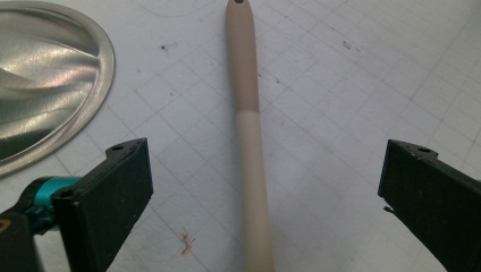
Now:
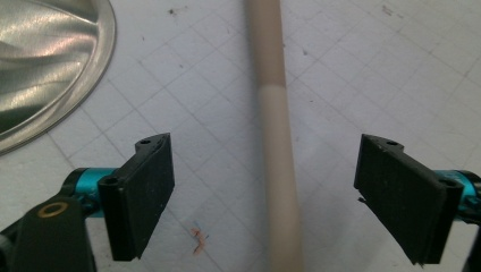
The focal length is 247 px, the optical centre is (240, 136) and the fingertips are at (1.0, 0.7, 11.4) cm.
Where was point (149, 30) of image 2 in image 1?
[143, 63]
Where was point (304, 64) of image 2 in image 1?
[277, 91]
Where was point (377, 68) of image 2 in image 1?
[338, 94]
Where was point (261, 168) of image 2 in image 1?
[240, 180]
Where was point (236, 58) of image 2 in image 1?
[219, 87]
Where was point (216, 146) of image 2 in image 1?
[201, 163]
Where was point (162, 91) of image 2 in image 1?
[155, 116]
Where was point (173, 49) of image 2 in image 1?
[164, 79]
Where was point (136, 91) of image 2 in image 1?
[132, 116]
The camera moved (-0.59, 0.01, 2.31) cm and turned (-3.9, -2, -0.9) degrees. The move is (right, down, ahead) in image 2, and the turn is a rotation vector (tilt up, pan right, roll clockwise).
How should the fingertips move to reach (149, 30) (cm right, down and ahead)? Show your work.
In image 1: (143, 63)
Lens distortion: small
Corrected for the turn = (143, 63) rotated by (3.9, 2, 0.9) degrees = (152, 44)
Disparity in y = 44 − 30 = 14 px
Pixels from centre = 44 − 136 = -92 px
Depth = (focal length × move down − pixels from centre × move ahead) ÷ disparity = (247 × 0.01 − (-92) × 2.31) ÷ 14 = (2.47 − (-212.52)) ÷ 14 = 214.99 ÷ 14 = 15.4 cm
Right of the camera ≈ -5.8 cm
Down from the camera ≈ -6.7 cm
Offset = (right, down, depth) − fingertips = (-5.8, -6.7, 15.4) − (1.0, 0.7, 11.4) = (-6.8, -7.4, 4.0) cm
Between the fingers? no
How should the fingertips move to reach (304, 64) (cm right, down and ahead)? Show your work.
In image 1: (277, 91)
Lens distortion: small
Corrected for the turn = (277, 91) rotated by (3.9, 2, 0.9) degrees = (287, 74)
Disparity in x = 287 − 304 = -17 px
Pixels from centre = 287 − 240 = 47 px
Depth = (focal length × move right − pixels from centre × move ahead) ÷ disparity = (247 × (-0.59) − 47 × 2.31) ÷ (-17) = (-145.73 − 108.57) ÷ (-17) = -254.3 ÷ (-17) = 15.0 cm
Right of the camera = (x − centre x) × depth ÷ focal length = (304 − 240) × 15.0 ÷ 247 = 3.9 cm
Down from the camera = (y − centre y) × depth ÷ focal length = (64 − 136) × 15.0 ÷ 247 = -4.4 cm
Offset = (right, down, depth) − fingertips = (3.9, -4.4, 15.0) − (1.0, 0.7, 11.4) = (2.9, -5.1, 3.6) cm
Between the fingers? no
